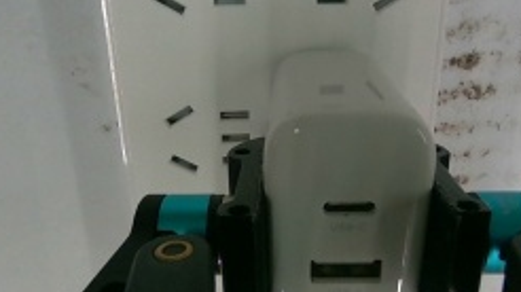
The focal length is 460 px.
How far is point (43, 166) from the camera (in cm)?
15.1
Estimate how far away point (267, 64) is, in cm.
11.8
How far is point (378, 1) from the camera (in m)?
0.115
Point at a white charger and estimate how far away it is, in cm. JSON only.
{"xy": [350, 151], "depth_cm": 7.7}
